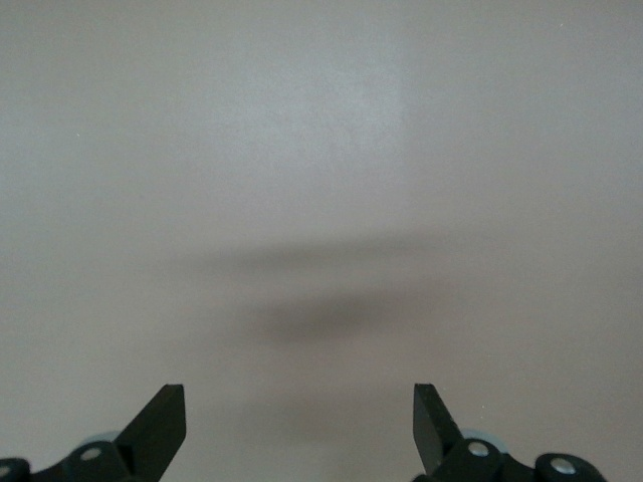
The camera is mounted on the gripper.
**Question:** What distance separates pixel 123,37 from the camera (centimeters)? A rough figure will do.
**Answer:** 44 centimeters

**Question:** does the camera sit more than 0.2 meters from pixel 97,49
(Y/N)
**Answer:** Y

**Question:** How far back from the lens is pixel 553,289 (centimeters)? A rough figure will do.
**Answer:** 49 centimeters

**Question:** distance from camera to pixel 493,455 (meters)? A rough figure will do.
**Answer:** 0.10 meters

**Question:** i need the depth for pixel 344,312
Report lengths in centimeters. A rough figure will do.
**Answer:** 49 centimeters

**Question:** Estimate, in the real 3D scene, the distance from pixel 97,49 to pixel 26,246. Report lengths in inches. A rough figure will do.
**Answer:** 10 inches

